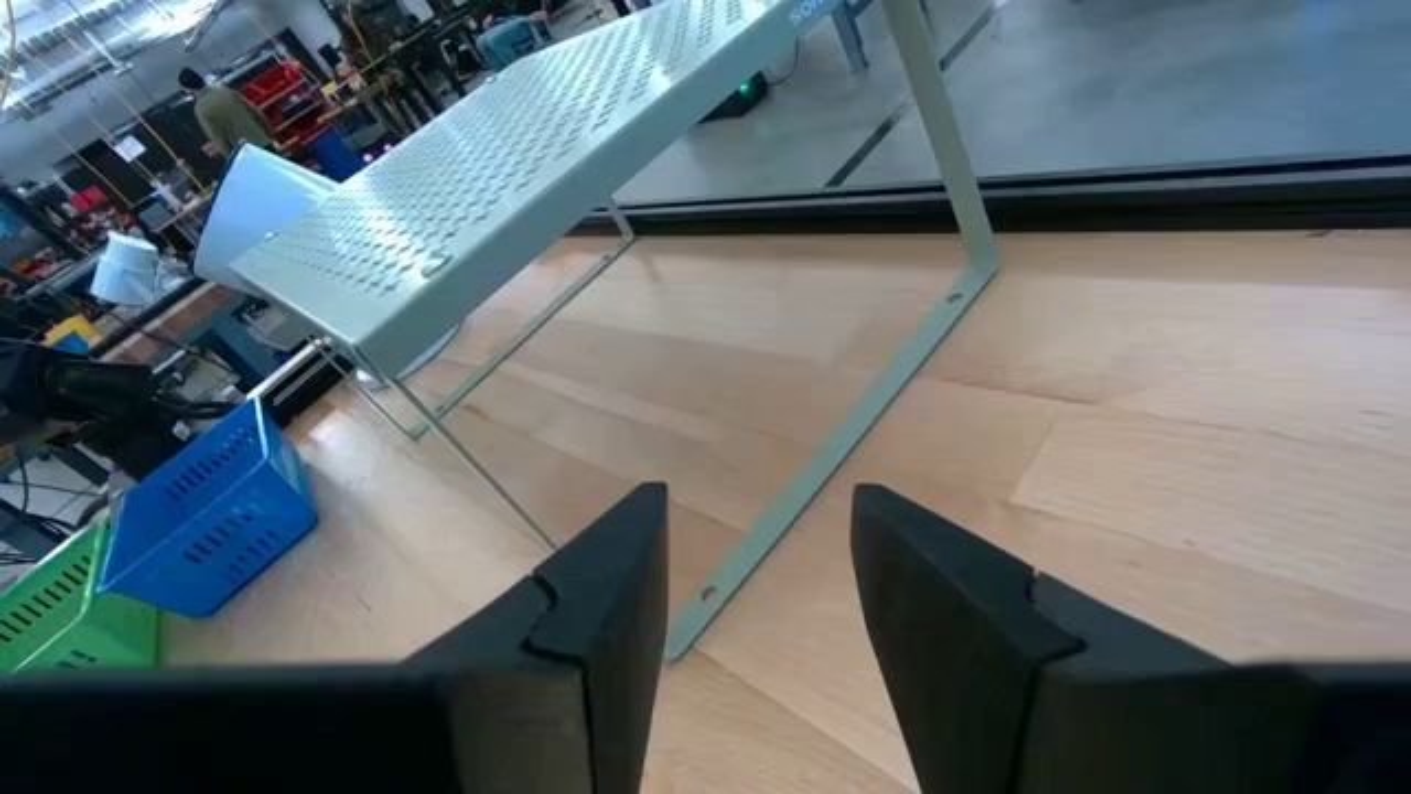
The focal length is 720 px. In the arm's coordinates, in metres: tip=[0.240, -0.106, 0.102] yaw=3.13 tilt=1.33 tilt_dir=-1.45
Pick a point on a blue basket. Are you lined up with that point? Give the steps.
Blue basket: pixel (217, 514)
Going straight down, the gripper lands: below the picture
Gap right in the picture ~ -0.374 m
Gap up in the picture ~ 0.219 m
Picture right, in the arm's axes = (cos(yaw), sin(yaw)) = (cos(3.13), sin(3.13)) = (-1.000, 0.012)
Picture up, in the arm's axes = (-sin(yaw), cos(yaw)) = (-0.012, -1.000)
Move = gap right * picture right + gap up * picture up = -0.374 * (-1.000, 0.012) + 0.219 * (-0.012, -1.000) = (0.371, -0.223) m
New position = tip + move = (0.240, -0.106) + (0.371, -0.223) = (0.611, -0.329) m
Distance to move = sqrt(0.371**2 + (-0.223)**2) = 0.433 m
Lined up (within 0.02 m)? 0.433 >= 0.02, so no
